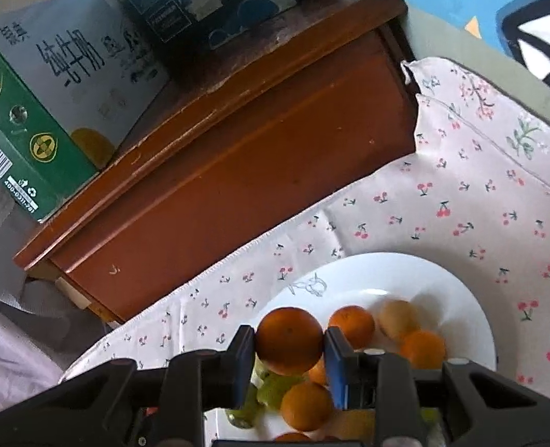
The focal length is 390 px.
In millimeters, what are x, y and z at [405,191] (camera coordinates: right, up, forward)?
(121, 31, 345)

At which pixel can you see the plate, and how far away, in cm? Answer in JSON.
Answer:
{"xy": [464, 301], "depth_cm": 22.3}

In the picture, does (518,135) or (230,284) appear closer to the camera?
(518,135)

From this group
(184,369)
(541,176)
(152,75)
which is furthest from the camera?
(152,75)

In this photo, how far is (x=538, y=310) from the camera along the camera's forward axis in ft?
0.651

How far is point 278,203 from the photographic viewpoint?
400 millimetres

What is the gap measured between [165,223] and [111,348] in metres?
0.188

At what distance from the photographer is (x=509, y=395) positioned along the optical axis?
0.215 ft

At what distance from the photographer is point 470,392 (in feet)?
0.220

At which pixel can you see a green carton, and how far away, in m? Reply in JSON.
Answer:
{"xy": [28, 109], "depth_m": 0.292}

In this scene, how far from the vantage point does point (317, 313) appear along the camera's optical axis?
0.297m

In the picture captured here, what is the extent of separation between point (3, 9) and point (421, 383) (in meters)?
0.891

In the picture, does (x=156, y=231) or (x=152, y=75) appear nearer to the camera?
(x=156, y=231)

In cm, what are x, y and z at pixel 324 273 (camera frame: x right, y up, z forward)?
(4.1, -4.0, 31.3)

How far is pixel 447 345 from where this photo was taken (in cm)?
21.5

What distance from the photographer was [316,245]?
14.30 inches

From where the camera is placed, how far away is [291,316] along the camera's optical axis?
5.38 inches

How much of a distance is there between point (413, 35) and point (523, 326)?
10.19 inches

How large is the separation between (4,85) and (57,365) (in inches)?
19.17
